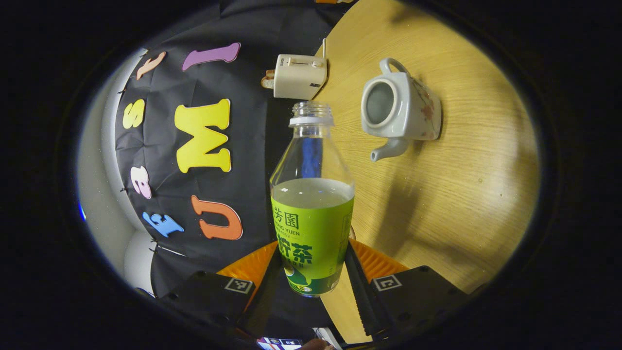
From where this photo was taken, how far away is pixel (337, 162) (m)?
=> 0.099 metres
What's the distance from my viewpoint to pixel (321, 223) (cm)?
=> 9.1 centimetres
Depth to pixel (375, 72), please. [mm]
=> 177 millimetres
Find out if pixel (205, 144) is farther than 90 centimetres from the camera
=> No
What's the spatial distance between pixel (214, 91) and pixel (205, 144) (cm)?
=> 27.9 centimetres
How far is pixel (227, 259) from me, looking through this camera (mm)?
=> 723 millimetres
